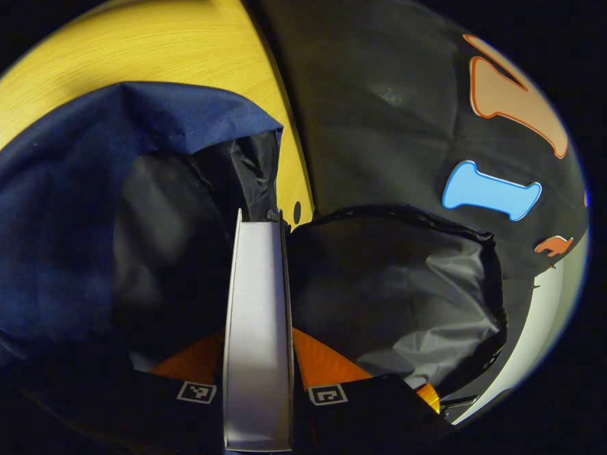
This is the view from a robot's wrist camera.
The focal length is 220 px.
[INFO] the spot at pixel (357, 83)/the spot at pixel (176, 368) closer to camera: the spot at pixel (176, 368)
[INFO] the spot at pixel (176, 368) / the spot at pixel (416, 152) distance: 0.484 meters
[INFO] the spot at pixel (323, 107) camera depth: 0.351 meters
[INFO] depth order the spot at pixel (285, 398) vs the spot at pixel (285, 70) - farther: the spot at pixel (285, 70)
[INFO] less depth (the spot at pixel (298, 89) vs the spot at pixel (416, 152)): the spot at pixel (298, 89)
